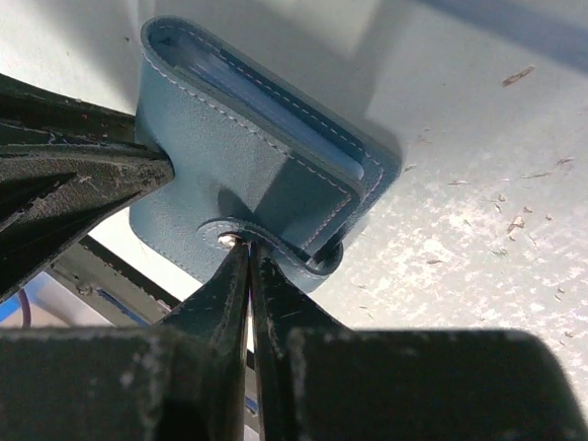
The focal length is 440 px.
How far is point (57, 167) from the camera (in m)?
0.123
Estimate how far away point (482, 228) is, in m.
0.113
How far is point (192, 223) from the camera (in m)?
0.157
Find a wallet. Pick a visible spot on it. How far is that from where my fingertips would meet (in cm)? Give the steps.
Where the fingertips would meet: pixel (248, 250), depth ≈ 14.9 cm
Wallet: pixel (283, 174), depth ≈ 11.9 cm
Forward = object depth − fingertip depth = 11.9 − 14.9 = -3.0 cm
Right of the fingertips ≈ 1.0 cm
Down from the fingertips ≈ -2.4 cm
Straight-line distance = √(forward² + right² + down²) = √((-3.0)² + 1.0² + (-2.4)²) = 4.0 cm
